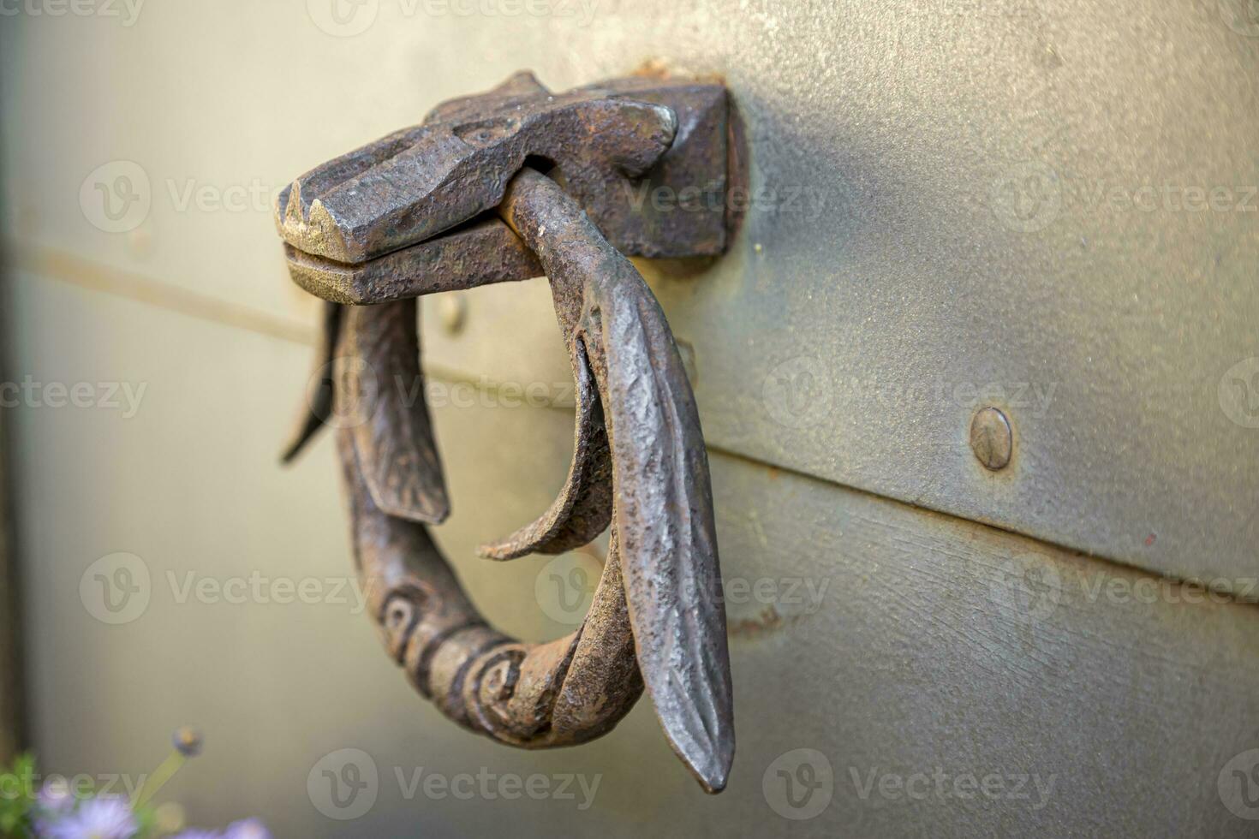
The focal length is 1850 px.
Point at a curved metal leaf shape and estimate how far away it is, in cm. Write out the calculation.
Pixel: (646, 472)
Edge pixels: (551, 180), (722, 784)
Apparent span = sqrt((722 - 551)^2 + (784 - 180)^2) = 628 px
Actual span ≈ 16.0 cm
Distance from the camera = focal length * actual span / apparent span = 1850 * 16.0 / 628 = 47.1 cm
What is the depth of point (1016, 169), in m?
0.512
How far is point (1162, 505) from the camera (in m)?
0.484
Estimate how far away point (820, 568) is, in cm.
61.1
